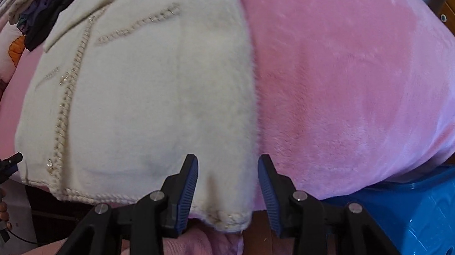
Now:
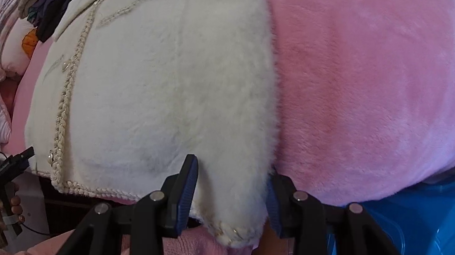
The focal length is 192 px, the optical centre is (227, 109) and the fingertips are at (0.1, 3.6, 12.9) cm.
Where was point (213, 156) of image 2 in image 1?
[209, 159]
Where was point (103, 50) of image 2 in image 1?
[103, 67]
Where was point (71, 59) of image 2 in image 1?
[69, 73]
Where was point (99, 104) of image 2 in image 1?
[102, 117]
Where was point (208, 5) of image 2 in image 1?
[202, 35]
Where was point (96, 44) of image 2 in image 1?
[96, 61]
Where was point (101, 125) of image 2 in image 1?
[104, 136]
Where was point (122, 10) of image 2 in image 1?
[121, 31]
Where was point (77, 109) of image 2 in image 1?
[77, 120]
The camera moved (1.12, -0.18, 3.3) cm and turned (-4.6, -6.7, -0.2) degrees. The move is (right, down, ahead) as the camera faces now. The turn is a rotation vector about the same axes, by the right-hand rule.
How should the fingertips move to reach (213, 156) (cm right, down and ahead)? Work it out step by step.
Match in image 1: (209, 159)
Lens distortion: small
Without the rotation = (209, 159) rotated by (4.6, 6.7, 0.2) degrees = (231, 143)
Shift in x = 231 - 213 = 18 px
Pixels from centre = 231 - 227 = 4 px
Depth = (focal length * move right - pixels from centre * move ahead) / shift = (192 * 1.12 - 4 * 3.3) / 18 = (215.04 - 13.2) / 18 = 201.84 / 18 = 11.2 cm
Right of the camera = (x - centre x) * depth / focal length = (213 - 227) * 11.2 / 192 = -0.8 cm
Down from the camera = (y - centre y) * depth / focal length = (156 - 109) * 11.2 / 192 = 2.7 cm
From the fingertips = (right, down, depth) - fingertips = (-0.8, 2.7, 11.2) - (0.1, 3.6, 12.9) = (-0.9, -0.9, -1.7) cm
Would closing now pinch that exact spot? maybe
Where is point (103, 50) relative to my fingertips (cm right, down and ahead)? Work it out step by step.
Match in image 1: (103, 67)
Lens distortion: too large to triangulate
Estimated depth ~ 17.5 cm
Right of the camera ~ -14.0 cm
Down from the camera ~ -6.7 cm
From the fingertips = (right, down, depth) - fingertips = (-14.0, -6.7, 17.5) - (0.1, 3.6, 12.9) = (-14.1, -10.3, 4.6) cm
Would closing now pinch that exact spot? no
